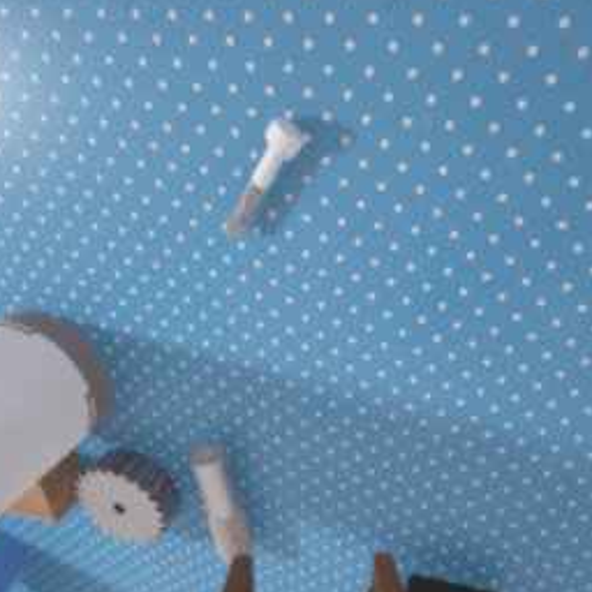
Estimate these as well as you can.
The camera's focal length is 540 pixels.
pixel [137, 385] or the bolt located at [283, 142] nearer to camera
It's the bolt located at [283, 142].
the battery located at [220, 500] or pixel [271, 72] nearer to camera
It's pixel [271, 72].
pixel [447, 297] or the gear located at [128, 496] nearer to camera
It's pixel [447, 297].
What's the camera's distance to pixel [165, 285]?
I'd say 231 mm.
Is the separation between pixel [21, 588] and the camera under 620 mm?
yep
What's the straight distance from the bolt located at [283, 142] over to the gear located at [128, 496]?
They're about 189 mm apart.
